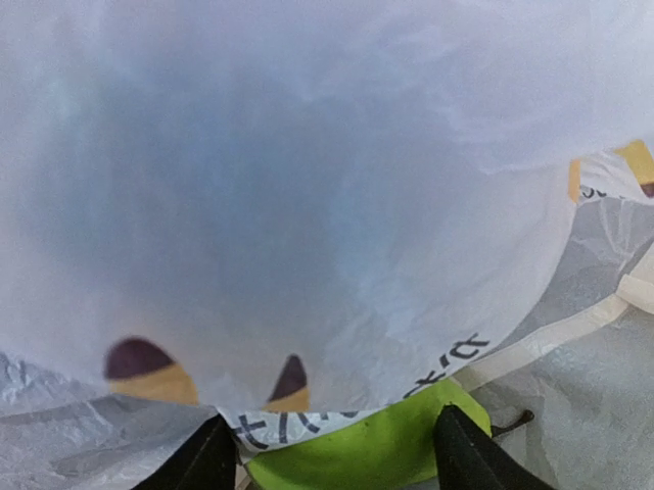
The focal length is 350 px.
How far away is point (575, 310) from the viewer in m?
0.127

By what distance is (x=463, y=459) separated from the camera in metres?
0.069

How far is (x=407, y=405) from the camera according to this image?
9.1 cm

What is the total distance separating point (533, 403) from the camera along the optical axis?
4.45 inches

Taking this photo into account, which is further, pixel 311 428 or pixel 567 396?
pixel 567 396

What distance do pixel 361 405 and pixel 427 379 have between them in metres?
0.020

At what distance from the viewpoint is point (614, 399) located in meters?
0.099

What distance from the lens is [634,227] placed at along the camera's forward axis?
5.29 inches

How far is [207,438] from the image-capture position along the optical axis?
0.240 ft

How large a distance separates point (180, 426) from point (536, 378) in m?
0.138

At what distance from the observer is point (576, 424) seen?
10.1cm

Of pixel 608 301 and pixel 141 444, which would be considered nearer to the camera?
pixel 141 444

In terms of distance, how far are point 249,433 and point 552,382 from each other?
117 millimetres

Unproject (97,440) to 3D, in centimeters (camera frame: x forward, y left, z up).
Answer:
(9.0, 8.4, -7.1)

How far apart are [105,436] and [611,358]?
20.2 centimetres

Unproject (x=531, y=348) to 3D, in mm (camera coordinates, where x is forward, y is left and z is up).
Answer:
(126, -85, -45)

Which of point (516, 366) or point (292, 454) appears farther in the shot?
point (516, 366)

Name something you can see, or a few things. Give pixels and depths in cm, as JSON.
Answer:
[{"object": "bright green fruit", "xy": [368, 449], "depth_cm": 8.8}]
